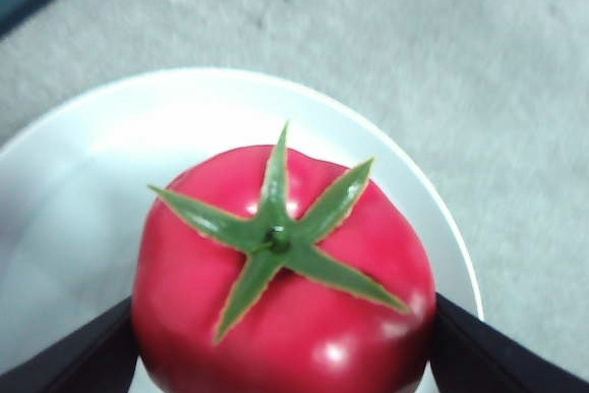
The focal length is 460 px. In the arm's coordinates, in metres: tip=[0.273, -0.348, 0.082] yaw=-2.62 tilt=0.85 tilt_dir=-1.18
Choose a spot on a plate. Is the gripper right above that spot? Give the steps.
Plate: at (54, 205)
Where the gripper would land: (287, 305)
Offset right in the image ≈ -0.081 m
Offset up in the image ≈ 0.045 m
Image right, in the arm's axes = (cos(yaw), sin(yaw)) = (cos(-2.62), sin(-2.62)) = (-0.867, -0.498)
Image up, in the arm's axes = (-sin(yaw), cos(yaw)) = (0.498, -0.867)
Move = offset right × image right + offset up × image up = -0.081 × (-0.867, -0.498) + 0.045 × (0.498, -0.867) = (0.093, 0.001) m
Target = tip + move = (0.273, -0.348) + (0.093, 0.001) = (0.366, -0.347) m
Length of the move = √(0.093² + 0.001²) = 0.093 m
Lined up (within 0.02 m)? 0.093 ≥ 0.02, so no
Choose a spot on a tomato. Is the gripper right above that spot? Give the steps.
Tomato: at (282, 296)
Where the gripper would land: (287, 305)
Offset right in the image ≈ -0.006 m
Offset up in the image ≈ -0.007 m
Image right, in the arm's axes = (cos(yaw), sin(yaw)) = (cos(-2.62), sin(-2.62)) = (-0.867, -0.498)
Image up, in the arm's axes = (-sin(yaw), cos(yaw)) = (0.498, -0.867)
Move = offset right × image right + offset up × image up = -0.006 × (-0.867, -0.498) + (-0.007) × (0.498, -0.867) = (0.002, 0.009) m
Target = tip + move = (0.273, -0.348) + (0.002, 0.009) = (0.275, -0.339) m
Length of the move = √(0.002² + 0.009²) = 0.009 m
Lined up (within 0.02 m)? 0.009 < 0.02, so yes
